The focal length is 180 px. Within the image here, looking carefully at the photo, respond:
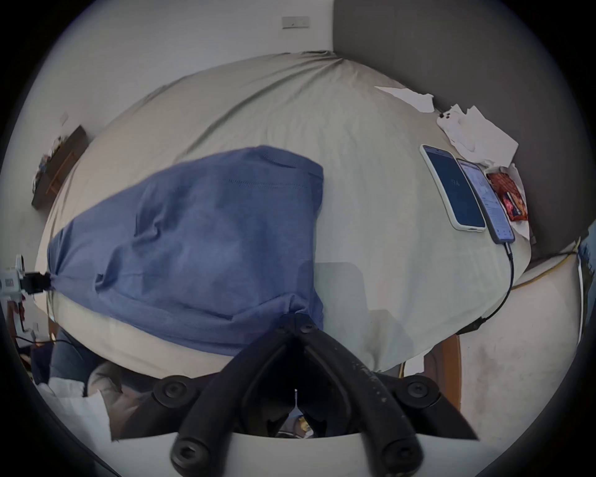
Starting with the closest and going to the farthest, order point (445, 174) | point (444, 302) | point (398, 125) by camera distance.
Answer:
point (444, 302), point (445, 174), point (398, 125)

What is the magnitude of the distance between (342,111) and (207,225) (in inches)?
11.59

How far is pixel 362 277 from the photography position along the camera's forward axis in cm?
14.2

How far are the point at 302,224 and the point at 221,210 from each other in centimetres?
7.8

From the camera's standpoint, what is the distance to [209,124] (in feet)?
0.864

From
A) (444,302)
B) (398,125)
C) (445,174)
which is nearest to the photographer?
(444,302)

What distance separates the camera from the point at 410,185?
184 millimetres

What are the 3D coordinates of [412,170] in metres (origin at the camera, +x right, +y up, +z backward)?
(0.155, 0.092, -0.195)

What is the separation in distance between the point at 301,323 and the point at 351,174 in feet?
0.548

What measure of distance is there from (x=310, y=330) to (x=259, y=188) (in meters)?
0.138

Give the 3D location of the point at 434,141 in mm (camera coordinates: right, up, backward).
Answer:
(256, 182, -232)

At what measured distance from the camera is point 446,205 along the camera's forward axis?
171mm

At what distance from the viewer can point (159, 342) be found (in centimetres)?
12.6

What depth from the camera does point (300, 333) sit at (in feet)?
0.263

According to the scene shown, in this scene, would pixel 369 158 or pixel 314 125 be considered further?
pixel 314 125

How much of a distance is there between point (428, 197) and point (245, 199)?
0.702ft

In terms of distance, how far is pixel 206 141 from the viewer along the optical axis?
234mm

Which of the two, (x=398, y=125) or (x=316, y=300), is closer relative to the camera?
(x=316, y=300)

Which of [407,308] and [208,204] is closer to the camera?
[407,308]

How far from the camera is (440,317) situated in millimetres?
120

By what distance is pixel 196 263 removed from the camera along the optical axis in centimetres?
14.2

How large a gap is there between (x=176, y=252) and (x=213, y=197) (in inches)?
2.63

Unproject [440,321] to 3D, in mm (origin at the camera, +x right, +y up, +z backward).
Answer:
(134, -77, -118)
